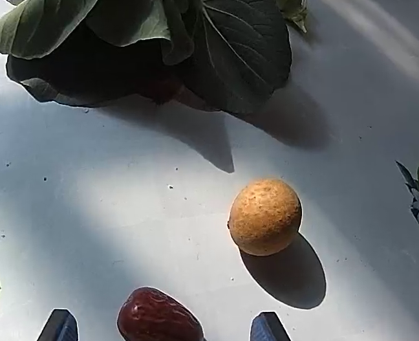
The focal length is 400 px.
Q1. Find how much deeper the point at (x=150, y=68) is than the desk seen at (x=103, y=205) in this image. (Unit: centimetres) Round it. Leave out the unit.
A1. 3

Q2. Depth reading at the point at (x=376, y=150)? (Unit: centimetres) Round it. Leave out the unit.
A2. 20

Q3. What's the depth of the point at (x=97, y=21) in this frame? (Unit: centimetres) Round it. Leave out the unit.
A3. 16

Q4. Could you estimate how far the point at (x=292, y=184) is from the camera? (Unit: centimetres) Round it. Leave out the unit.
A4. 17

